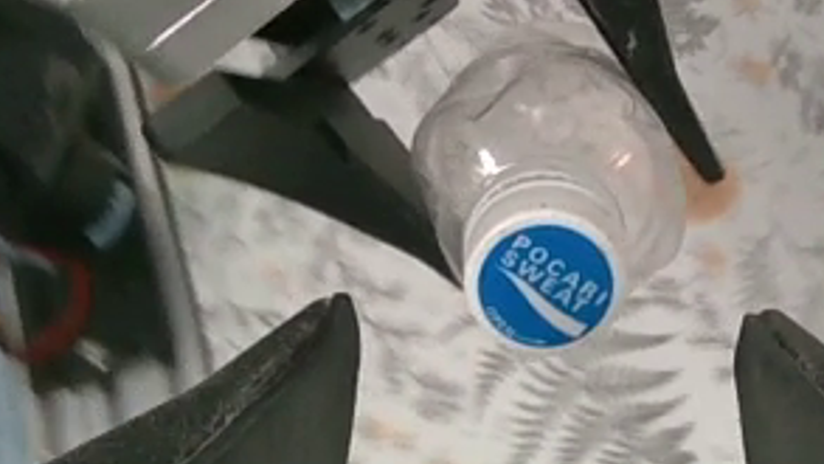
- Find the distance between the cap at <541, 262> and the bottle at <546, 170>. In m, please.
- Somewhere around 0.027 m.
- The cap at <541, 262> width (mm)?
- About 27 mm, judging by the image.
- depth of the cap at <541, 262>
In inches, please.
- I'd say 7.7 in.
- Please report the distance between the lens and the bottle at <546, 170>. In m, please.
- 0.216 m or so.
